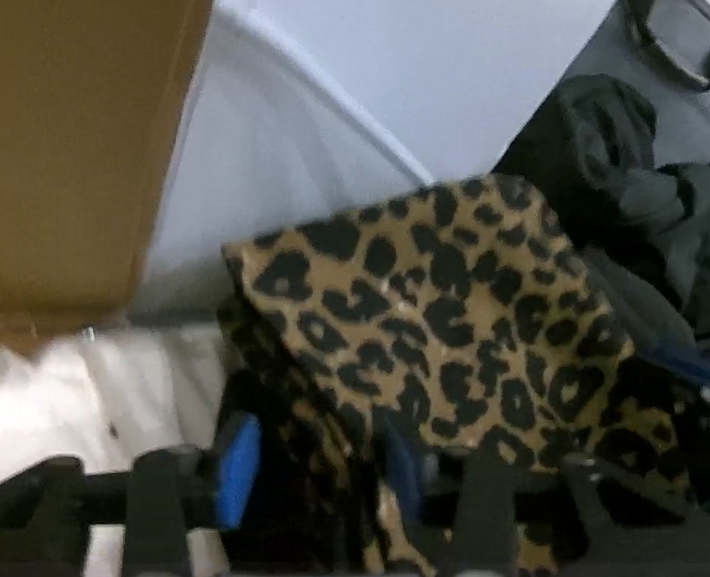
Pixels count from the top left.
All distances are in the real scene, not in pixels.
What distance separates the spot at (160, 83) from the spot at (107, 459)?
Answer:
~16.0cm
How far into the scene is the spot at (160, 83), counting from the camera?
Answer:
The spot at (160, 83) sits about 18.3cm away.
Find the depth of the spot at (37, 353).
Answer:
Approximately 23.1cm.
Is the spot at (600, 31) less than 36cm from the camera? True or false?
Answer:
false
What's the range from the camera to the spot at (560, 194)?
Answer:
Looks like 33.9cm.
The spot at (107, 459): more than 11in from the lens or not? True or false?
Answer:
false
